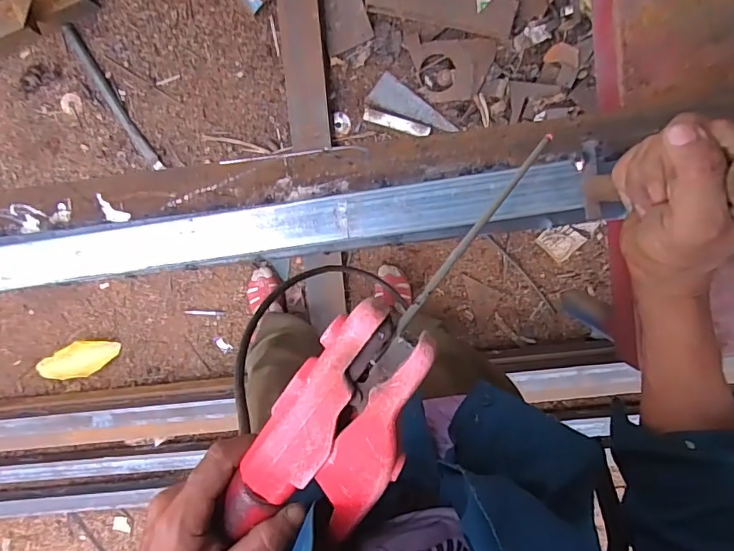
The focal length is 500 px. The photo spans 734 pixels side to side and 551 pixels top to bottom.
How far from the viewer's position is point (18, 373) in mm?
1382

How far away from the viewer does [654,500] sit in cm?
32.8

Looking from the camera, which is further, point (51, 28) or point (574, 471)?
point (51, 28)

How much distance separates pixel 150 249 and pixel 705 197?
1.266 ft

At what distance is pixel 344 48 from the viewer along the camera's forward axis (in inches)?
47.98

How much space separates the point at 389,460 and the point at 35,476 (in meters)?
1.52

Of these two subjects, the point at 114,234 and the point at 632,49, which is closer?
the point at 114,234

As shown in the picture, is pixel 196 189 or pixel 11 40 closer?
pixel 196 189

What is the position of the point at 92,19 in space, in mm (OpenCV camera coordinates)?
(-681, -635, 1237)

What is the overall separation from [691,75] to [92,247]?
0.60 meters

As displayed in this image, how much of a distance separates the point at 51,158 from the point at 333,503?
1359 millimetres

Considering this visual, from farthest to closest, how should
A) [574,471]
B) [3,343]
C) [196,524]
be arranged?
[3,343] > [574,471] > [196,524]

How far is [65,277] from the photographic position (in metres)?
0.43

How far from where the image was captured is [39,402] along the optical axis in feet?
4.39

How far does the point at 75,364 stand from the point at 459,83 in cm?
123.7

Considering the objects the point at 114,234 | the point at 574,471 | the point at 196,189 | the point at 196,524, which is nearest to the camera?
the point at 196,524

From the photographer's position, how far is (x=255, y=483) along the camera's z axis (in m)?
0.29

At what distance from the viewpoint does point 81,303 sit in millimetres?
1349

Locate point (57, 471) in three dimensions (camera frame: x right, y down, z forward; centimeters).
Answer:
(-84.9, 53.7, 136.8)

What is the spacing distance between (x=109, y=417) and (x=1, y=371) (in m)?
0.40

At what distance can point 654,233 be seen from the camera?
0.28 m

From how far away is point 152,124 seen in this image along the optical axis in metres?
1.28

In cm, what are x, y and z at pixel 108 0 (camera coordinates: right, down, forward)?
(-64.2, -68.3, 123.6)
